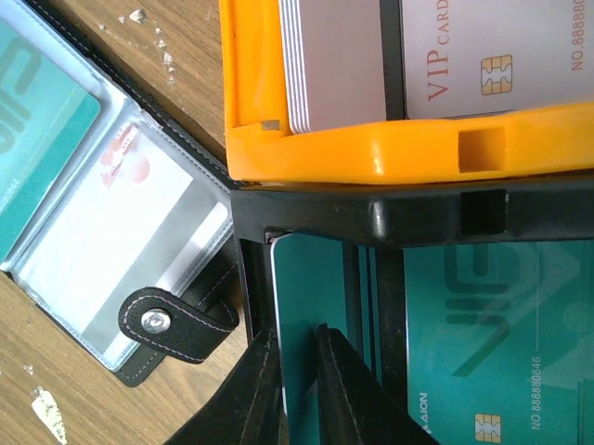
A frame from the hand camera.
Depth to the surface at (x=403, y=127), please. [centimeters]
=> 6.1
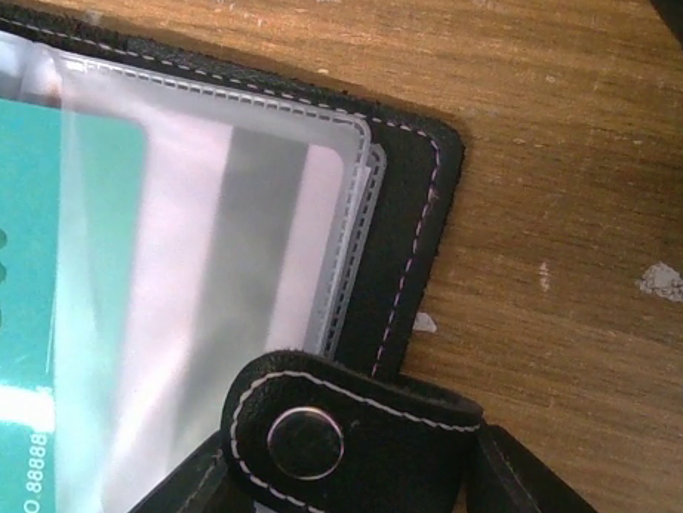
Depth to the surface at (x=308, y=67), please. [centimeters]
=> 9.7
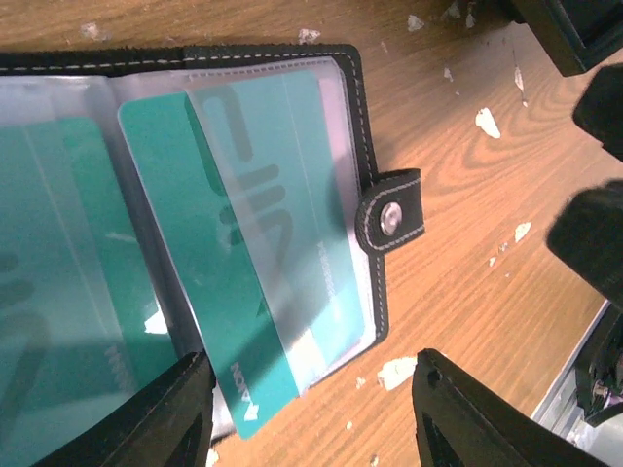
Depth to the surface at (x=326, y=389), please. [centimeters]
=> 13.7
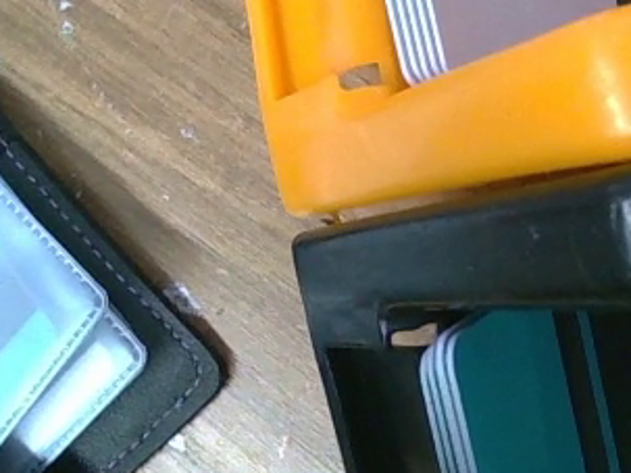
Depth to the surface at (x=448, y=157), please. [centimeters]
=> 7.6
